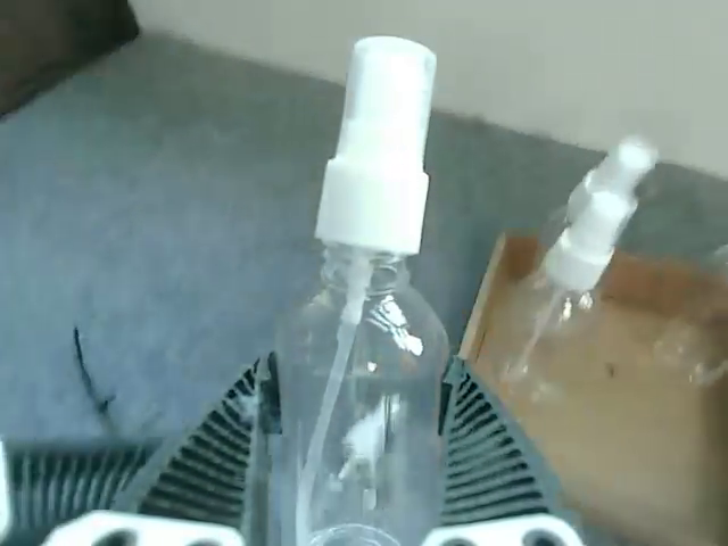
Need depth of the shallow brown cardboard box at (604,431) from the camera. Around 28.8 cm.
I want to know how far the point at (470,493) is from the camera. It's roughly 8.6 cm from the lens.
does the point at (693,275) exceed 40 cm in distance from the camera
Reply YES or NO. NO
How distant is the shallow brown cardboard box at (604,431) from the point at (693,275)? Estimated: 10.7 cm.
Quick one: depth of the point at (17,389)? 34.2 cm.
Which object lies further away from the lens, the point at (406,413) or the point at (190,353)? Probably the point at (190,353).
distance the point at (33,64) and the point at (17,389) That's roughly 43.6 cm.
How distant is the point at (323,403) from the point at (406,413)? roughly 2.0 cm
